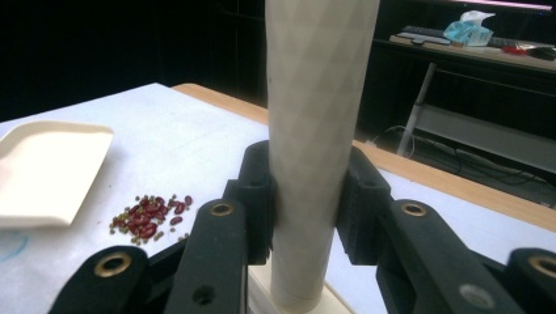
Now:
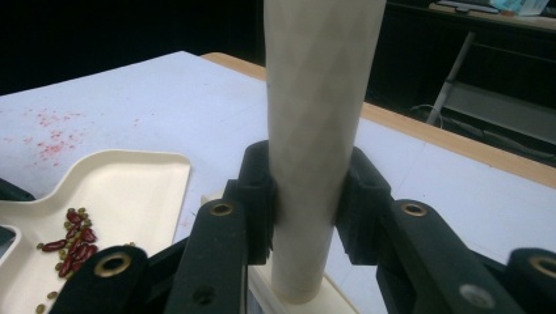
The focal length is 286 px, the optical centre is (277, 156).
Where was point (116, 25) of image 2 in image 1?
[101, 57]
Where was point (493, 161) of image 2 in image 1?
[422, 177]
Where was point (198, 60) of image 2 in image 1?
[169, 92]
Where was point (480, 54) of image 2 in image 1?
[444, 79]
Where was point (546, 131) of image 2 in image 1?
[509, 149]
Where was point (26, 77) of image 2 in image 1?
[12, 107]
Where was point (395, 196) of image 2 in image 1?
hidden
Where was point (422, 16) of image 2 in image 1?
[385, 48]
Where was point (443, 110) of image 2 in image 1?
[416, 131]
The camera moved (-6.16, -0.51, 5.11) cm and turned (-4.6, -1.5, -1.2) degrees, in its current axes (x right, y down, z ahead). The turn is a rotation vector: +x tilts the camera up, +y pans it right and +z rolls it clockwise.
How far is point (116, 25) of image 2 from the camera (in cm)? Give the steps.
In image 1: (101, 57)
Lens distortion: small
With the camera's turn undone = (101, 57) rotated by (4.6, 1.5, 1.2) degrees = (108, 29)
Parallax in x = 108 - 116 = -8 px, too small to triangulate
Depth by eye ≈ 115.8 cm
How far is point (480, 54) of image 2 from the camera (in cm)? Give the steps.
In image 1: (444, 79)
Lens distortion: small
With the camera's turn undone = (444, 79) rotated by (4.6, 1.5, 1.2) degrees = (460, 56)
Parallax in x = 460 - 480 = -20 px
Pixels from centre = 460 - 277 = 183 px
Depth = (focal length * move right - pixels from centre * move ahead) / parallax = (286 * (-6.16) - 183 * 5.11) / (-20) = (-1761.76 - 935.13) / (-20) = -2696.89 / (-20) = 134.8 cm
